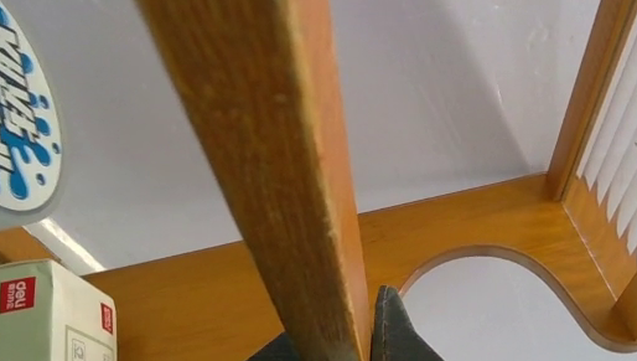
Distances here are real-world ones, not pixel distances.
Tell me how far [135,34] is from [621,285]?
0.849 feet

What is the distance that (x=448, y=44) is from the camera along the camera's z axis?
26.7 centimetres

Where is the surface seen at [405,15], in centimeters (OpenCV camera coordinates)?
(4.2, -7.8, 26.1)

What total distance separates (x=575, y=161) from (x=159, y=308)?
0.223 metres

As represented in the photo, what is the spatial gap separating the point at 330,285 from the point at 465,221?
233 millimetres

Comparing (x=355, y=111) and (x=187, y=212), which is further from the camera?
(x=187, y=212)

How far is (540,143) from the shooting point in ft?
0.977

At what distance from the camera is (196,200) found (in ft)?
1.069

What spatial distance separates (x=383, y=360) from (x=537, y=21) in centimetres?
22.5

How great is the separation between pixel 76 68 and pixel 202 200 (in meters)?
0.094

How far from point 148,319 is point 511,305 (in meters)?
0.248

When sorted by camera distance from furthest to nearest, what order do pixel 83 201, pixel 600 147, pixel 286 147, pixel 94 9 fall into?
pixel 83 201 → pixel 94 9 → pixel 600 147 → pixel 286 147

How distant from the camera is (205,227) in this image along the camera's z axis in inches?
13.33

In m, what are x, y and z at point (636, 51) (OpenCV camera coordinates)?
(0.131, -0.054, 0.211)

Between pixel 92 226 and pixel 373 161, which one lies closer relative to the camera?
pixel 373 161

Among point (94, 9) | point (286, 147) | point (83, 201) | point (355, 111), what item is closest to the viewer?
point (286, 147)

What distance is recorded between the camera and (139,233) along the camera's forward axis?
33.9 centimetres

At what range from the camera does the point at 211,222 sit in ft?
1.105

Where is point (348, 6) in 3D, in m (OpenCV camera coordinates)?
(0.015, -0.081, 0.259)

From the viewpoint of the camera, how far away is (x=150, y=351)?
0.256 metres

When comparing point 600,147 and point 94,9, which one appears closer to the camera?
point 600,147

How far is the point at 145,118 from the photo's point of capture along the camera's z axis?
0.967ft

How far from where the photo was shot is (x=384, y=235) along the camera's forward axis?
0.937 feet
